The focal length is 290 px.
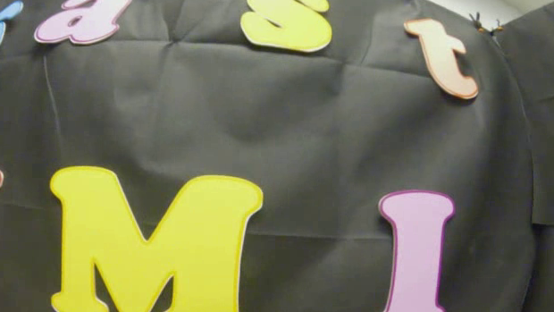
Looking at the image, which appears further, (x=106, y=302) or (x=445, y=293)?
(x=445, y=293)

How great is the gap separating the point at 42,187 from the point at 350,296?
22.41 inches

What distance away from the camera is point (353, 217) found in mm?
450

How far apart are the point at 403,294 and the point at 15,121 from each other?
0.821 m

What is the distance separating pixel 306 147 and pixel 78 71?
18.33 inches

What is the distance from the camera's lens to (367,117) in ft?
1.681

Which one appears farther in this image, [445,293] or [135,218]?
[445,293]

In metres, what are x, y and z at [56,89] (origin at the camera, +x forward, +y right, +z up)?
(0.418, -0.409, 0.173)

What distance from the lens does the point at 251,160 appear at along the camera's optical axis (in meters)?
0.449

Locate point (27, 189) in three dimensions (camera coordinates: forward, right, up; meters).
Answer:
(0.357, -0.435, -0.040)

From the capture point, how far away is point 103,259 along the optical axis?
0.353 meters

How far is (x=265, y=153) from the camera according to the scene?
0.458m

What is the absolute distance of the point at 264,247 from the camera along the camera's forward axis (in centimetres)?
41.1

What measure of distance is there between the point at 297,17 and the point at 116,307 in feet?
2.369

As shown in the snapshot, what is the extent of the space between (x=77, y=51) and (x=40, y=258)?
468 millimetres

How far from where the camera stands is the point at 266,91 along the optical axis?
0.495 meters

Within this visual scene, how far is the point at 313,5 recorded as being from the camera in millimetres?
576

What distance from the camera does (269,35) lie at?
1.742ft

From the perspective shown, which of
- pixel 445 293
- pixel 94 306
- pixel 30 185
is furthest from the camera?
pixel 445 293

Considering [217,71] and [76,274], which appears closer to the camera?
[76,274]

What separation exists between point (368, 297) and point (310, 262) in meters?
0.127

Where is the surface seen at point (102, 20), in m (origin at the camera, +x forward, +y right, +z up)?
(0.479, -0.359, 0.372)

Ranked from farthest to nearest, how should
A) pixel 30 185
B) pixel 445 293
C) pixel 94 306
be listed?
pixel 445 293 → pixel 30 185 → pixel 94 306
